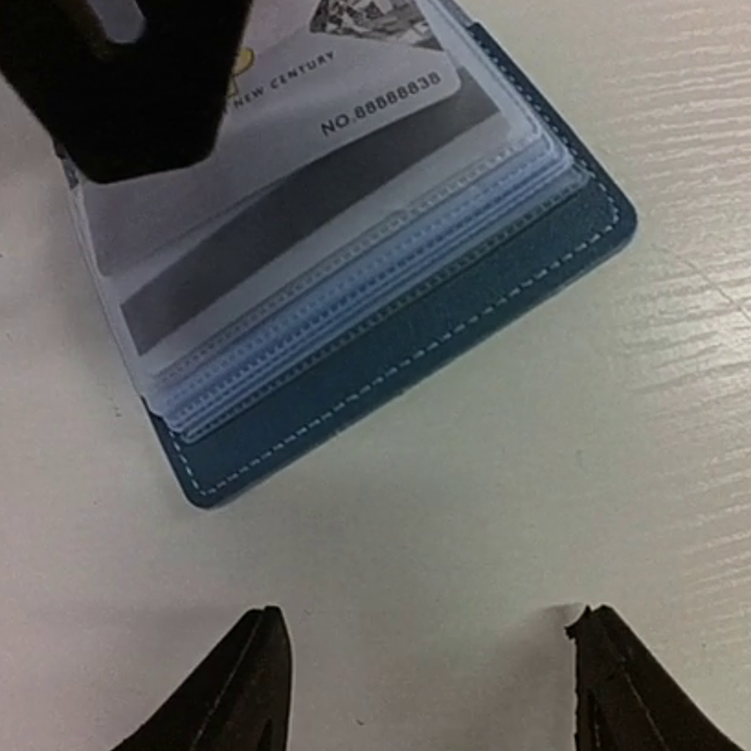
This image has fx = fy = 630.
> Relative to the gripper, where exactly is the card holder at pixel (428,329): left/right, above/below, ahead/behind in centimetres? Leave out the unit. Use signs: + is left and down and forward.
+0.0, -3.8, +4.0
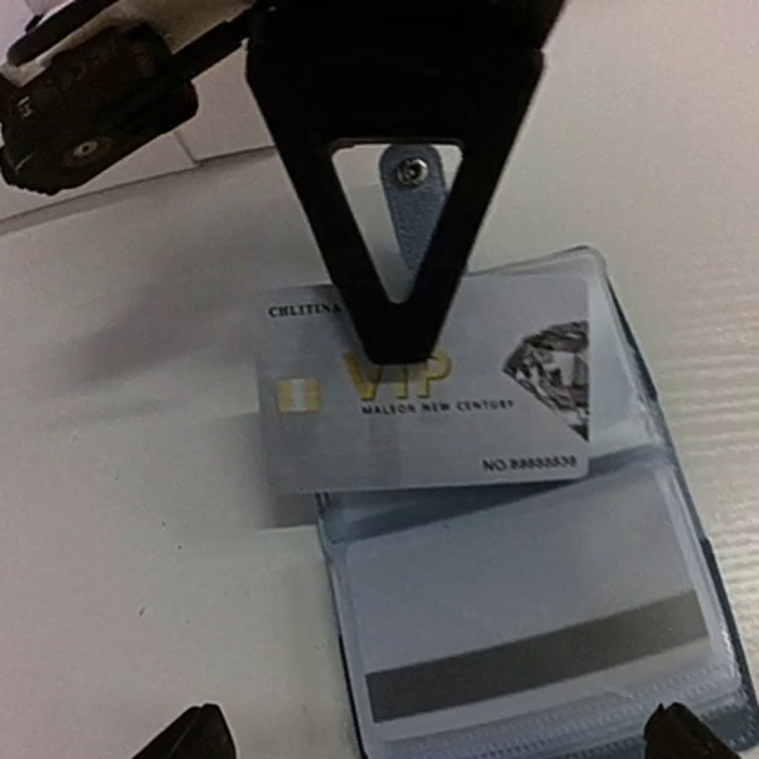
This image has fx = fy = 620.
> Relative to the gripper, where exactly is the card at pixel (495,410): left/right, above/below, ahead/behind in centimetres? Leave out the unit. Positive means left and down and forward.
-1.5, -2.4, +8.3
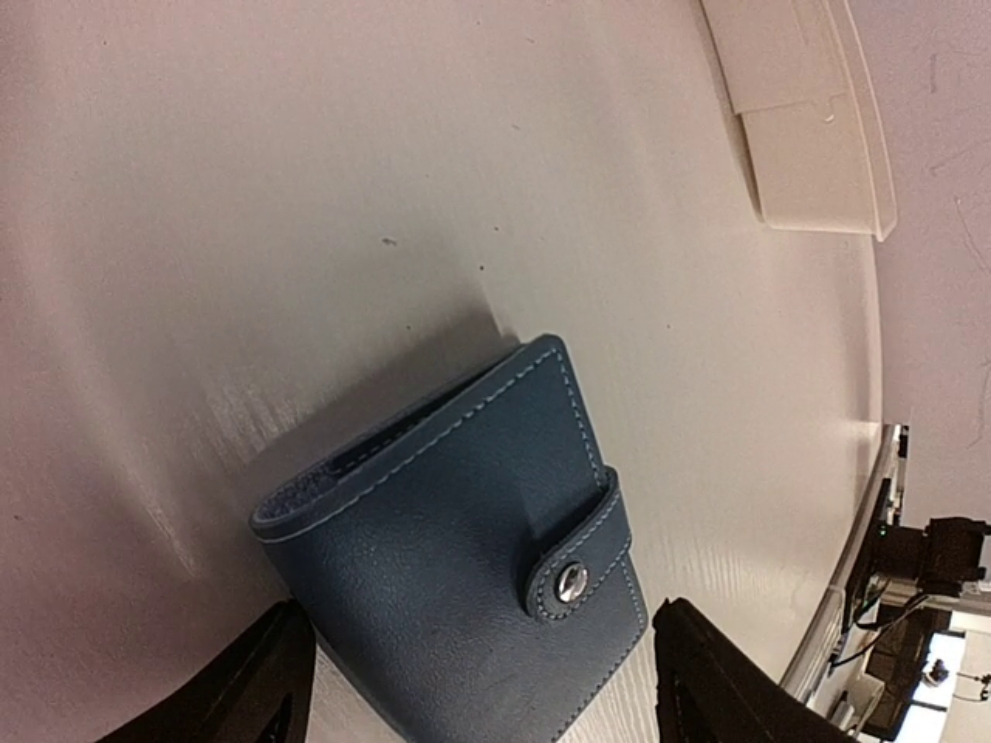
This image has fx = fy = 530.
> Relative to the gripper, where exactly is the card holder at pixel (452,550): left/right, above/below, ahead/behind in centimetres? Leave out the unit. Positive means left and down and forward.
+0.5, -1.6, +0.9
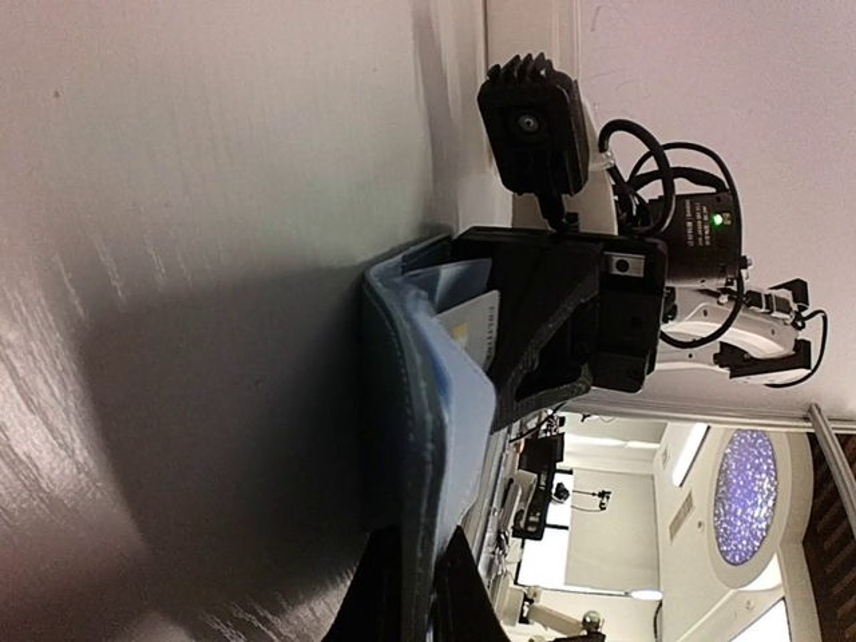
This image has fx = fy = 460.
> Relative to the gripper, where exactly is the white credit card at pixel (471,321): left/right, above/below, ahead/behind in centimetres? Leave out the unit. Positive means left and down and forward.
-1.7, -2.6, +6.2
